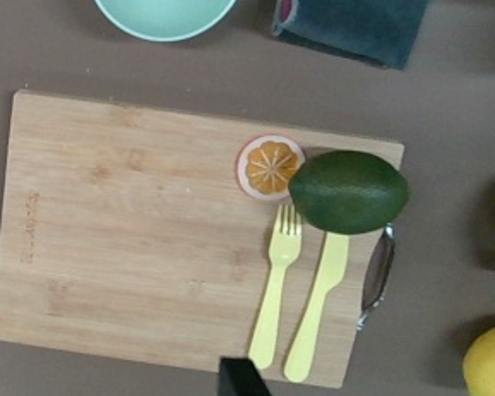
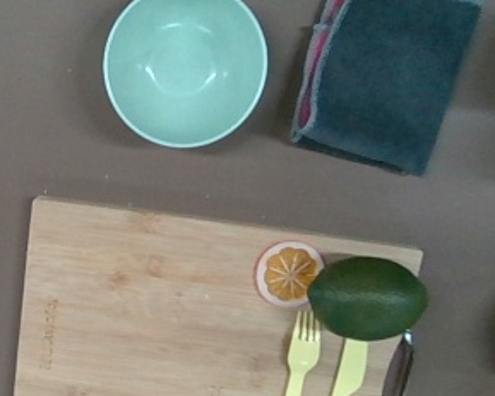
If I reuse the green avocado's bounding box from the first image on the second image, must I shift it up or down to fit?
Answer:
down
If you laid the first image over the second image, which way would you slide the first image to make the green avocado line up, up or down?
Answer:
down
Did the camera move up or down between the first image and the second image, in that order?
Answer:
up
